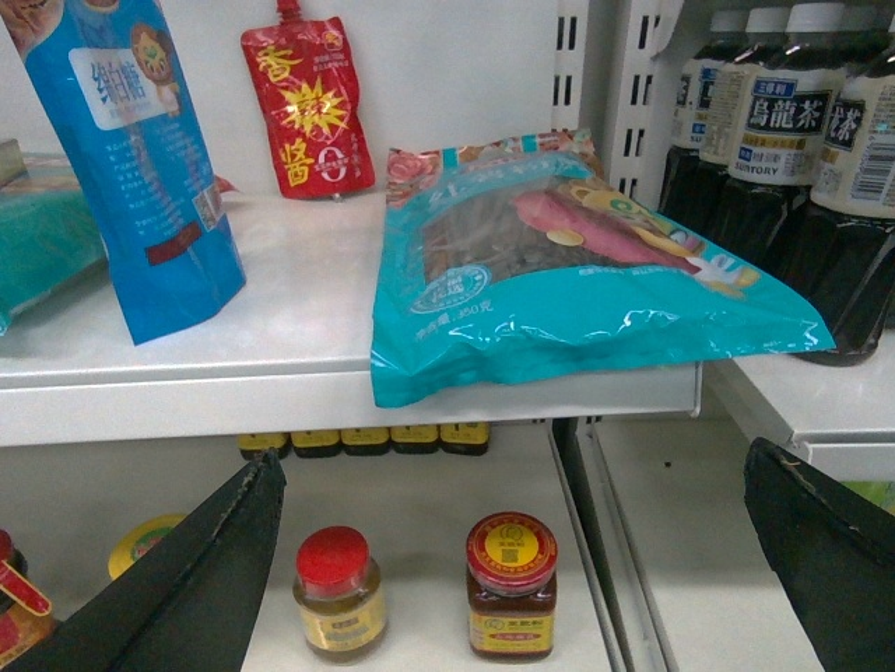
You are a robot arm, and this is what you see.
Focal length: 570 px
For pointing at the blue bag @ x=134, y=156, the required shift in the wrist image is up.
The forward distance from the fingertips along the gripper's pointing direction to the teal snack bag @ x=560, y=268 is 18.7 centimeters.
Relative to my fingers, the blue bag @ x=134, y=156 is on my left.
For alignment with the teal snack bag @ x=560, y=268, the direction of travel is right.
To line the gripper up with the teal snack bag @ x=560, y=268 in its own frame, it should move 4.3 centimeters right and 3.7 centimeters down.
